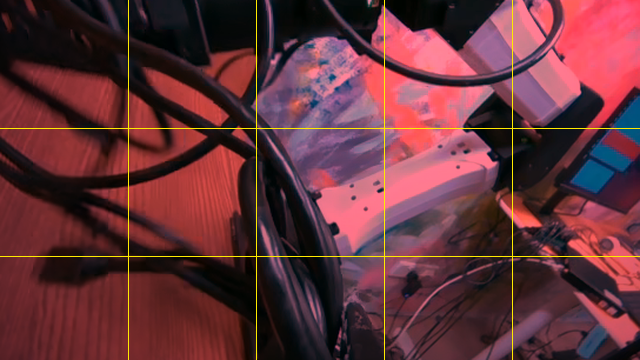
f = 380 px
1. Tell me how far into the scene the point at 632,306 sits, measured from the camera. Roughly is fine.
42 inches.
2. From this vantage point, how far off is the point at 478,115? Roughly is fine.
17 inches.
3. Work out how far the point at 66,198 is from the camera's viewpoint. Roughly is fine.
19 inches.
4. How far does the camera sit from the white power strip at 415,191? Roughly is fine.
16 inches.
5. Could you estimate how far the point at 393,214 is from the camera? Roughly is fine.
16 inches.
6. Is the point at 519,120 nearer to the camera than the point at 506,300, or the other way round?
The point at 519,120.
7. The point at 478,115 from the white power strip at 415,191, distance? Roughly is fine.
5 inches.
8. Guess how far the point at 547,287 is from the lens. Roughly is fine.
59 inches.
